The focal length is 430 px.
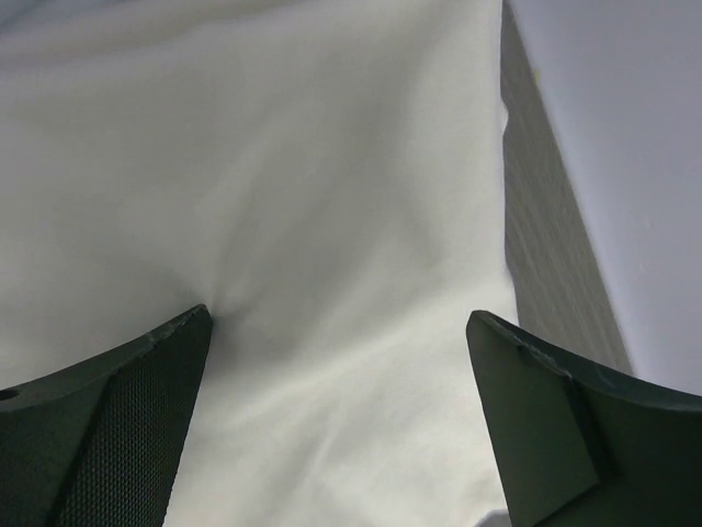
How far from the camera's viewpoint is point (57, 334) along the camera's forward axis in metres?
0.141

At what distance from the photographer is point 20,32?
11.7cm

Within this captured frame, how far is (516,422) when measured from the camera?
11.1 cm

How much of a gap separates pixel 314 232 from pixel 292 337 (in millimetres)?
45

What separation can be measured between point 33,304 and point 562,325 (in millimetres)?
258

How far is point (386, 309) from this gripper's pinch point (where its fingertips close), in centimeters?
5.0

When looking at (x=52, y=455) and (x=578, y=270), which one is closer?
(x=52, y=455)

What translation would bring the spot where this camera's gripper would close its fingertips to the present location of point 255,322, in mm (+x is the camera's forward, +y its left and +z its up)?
(22, 35, -4)

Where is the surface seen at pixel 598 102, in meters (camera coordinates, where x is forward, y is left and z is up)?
(0.189, -0.109, 0.072)

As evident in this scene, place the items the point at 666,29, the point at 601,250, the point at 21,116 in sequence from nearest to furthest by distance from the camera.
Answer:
the point at 21,116 → the point at 666,29 → the point at 601,250

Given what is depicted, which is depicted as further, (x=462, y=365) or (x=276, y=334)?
(x=462, y=365)

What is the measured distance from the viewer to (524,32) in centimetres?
18.5

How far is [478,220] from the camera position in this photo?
0.201 metres

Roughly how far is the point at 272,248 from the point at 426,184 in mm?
73

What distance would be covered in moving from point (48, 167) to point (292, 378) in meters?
0.117

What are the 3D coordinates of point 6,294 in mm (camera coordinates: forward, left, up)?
(132, 107, -9)

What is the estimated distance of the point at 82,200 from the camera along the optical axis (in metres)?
0.134

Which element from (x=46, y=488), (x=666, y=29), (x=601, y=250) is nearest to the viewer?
(x=46, y=488)

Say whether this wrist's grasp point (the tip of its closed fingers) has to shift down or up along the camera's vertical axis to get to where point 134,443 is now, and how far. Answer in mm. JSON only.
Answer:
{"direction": "down", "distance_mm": 21}

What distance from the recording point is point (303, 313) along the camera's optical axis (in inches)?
7.06

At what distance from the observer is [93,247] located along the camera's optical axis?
13.9cm

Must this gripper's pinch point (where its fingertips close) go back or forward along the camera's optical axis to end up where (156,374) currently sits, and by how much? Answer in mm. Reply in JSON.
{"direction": "back", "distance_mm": 44}

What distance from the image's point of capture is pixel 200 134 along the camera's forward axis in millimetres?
144

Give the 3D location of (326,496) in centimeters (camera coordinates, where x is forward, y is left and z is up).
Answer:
(21.2, 1.3, -11.4)

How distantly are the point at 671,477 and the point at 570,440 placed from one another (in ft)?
0.080

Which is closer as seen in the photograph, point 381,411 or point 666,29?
point 666,29

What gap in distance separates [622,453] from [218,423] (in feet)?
0.488
